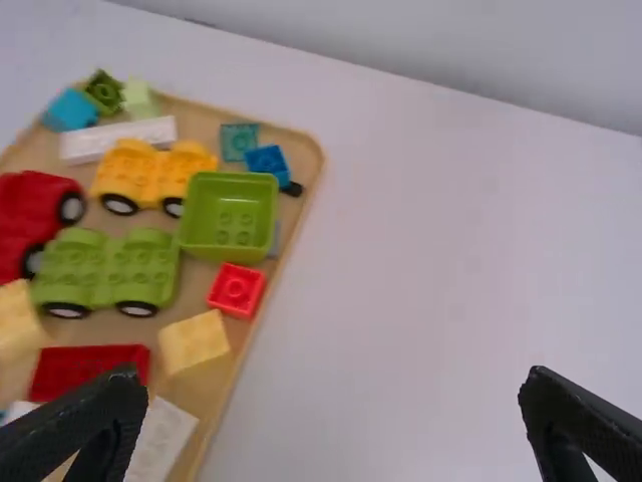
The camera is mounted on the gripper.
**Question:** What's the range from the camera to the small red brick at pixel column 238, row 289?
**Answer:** Around 279 mm.

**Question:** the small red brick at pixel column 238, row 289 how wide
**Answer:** Around 34 mm.

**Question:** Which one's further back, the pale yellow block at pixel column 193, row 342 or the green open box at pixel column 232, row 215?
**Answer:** The green open box.

